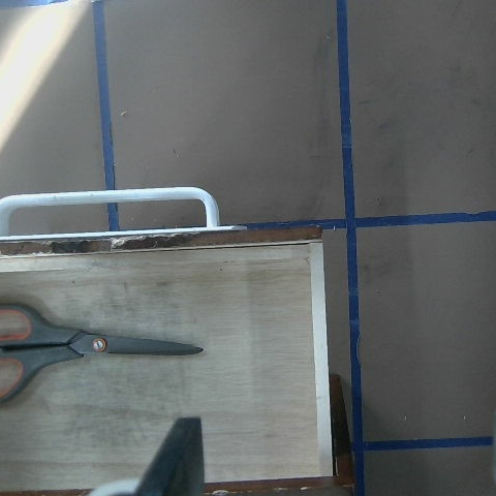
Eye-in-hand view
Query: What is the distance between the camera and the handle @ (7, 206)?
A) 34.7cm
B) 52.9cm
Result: A
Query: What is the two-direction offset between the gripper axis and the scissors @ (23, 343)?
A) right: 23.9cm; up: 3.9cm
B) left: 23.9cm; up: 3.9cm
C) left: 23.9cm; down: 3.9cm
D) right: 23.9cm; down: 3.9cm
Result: C
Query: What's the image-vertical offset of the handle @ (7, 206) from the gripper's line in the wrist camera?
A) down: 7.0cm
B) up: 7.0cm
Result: B
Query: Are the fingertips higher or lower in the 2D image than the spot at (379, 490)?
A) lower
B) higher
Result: B
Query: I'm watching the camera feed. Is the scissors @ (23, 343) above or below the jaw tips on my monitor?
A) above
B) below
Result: A
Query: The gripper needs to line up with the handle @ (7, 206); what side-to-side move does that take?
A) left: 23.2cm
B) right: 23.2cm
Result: A
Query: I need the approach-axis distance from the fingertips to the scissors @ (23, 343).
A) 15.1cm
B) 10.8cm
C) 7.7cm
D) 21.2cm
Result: D
